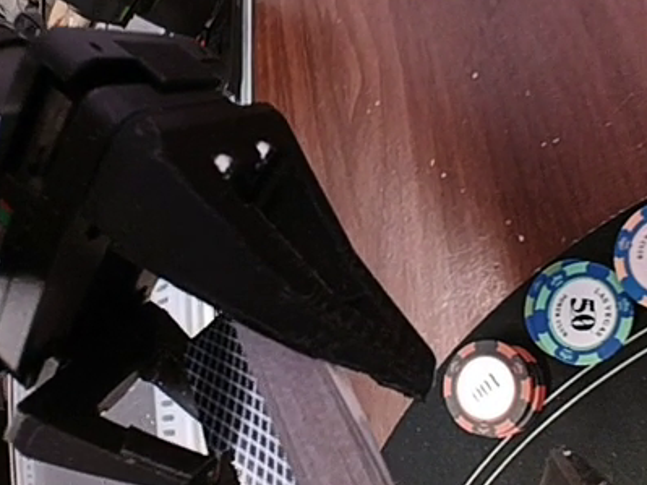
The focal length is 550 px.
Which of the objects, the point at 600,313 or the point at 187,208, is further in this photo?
the point at 600,313

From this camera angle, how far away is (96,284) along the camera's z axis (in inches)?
5.23

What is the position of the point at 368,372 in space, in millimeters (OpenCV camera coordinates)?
(9, 26, 110)

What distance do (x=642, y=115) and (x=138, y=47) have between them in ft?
0.624

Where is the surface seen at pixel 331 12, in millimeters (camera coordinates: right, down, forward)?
(3, -151, 342)

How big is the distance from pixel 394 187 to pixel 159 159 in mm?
202

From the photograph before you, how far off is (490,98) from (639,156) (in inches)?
3.15

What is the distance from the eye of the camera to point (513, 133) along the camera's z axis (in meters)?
0.235

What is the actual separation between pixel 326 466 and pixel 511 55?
0.222 m

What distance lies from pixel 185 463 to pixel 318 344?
2.13 inches

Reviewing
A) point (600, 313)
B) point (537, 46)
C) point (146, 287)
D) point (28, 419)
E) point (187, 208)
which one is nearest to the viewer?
point (187, 208)

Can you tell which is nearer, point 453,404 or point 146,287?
point 146,287

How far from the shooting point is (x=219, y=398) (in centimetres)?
13.3

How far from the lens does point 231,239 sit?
0.093 m

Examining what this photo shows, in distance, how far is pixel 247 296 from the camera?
98 millimetres

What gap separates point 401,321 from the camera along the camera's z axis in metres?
0.120

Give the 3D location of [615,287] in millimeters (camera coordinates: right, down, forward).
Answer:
(107, 19, 183)

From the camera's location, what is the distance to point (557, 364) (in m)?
0.201

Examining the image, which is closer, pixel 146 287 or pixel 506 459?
pixel 146 287

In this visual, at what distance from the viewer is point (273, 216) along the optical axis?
0.432 ft

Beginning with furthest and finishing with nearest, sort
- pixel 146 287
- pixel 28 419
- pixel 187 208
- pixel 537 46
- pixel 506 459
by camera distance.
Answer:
pixel 537 46
pixel 506 459
pixel 146 287
pixel 28 419
pixel 187 208

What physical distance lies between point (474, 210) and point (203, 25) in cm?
29.4

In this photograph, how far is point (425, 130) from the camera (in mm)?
270
